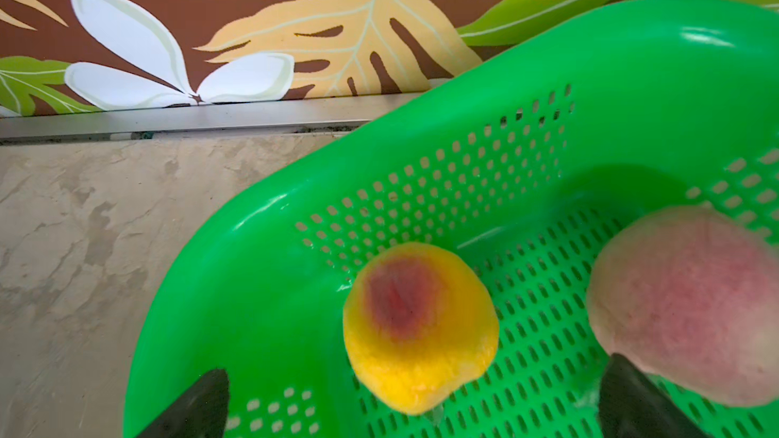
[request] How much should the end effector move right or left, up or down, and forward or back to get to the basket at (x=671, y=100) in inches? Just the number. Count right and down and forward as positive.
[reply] [+4.8, -1.9, +3.6]
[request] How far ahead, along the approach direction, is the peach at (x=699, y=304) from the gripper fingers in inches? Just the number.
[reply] 1.2
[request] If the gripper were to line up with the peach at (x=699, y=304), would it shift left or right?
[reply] right
